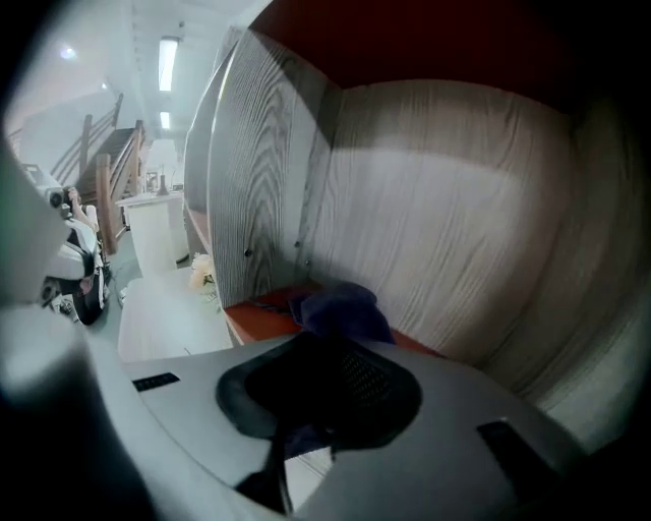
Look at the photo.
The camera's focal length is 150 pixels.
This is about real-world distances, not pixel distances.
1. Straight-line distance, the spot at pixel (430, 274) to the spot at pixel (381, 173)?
4.3 inches
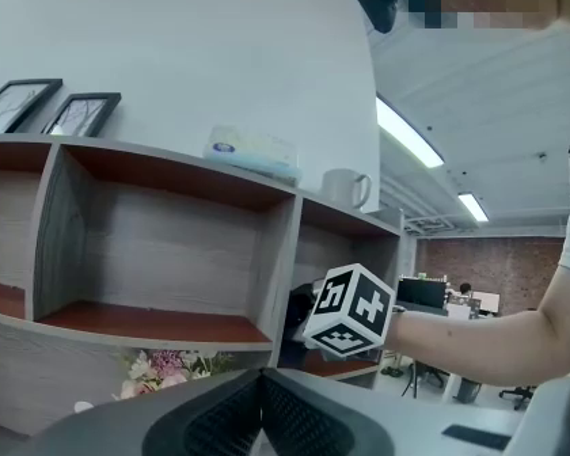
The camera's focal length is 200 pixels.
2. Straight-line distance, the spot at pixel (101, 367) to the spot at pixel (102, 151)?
13.4 inches
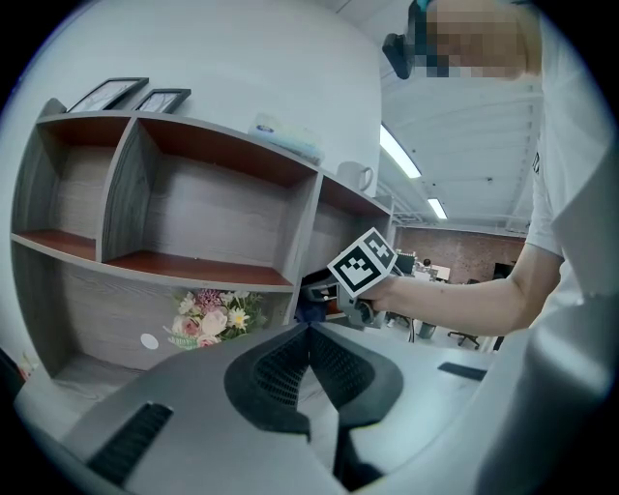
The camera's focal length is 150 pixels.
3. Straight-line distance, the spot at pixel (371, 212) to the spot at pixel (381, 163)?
107.7 inches
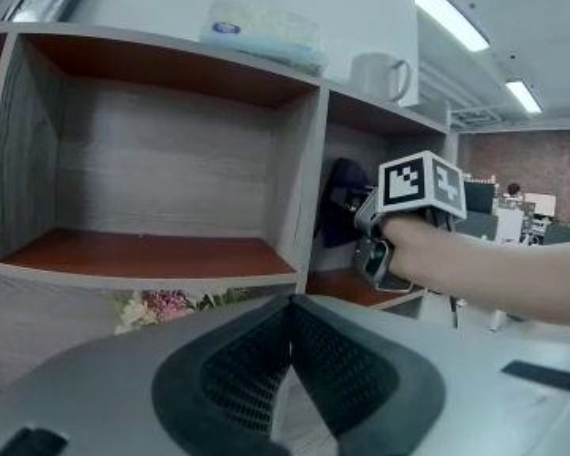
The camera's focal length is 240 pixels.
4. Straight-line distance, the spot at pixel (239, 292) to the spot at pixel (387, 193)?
8.5 inches
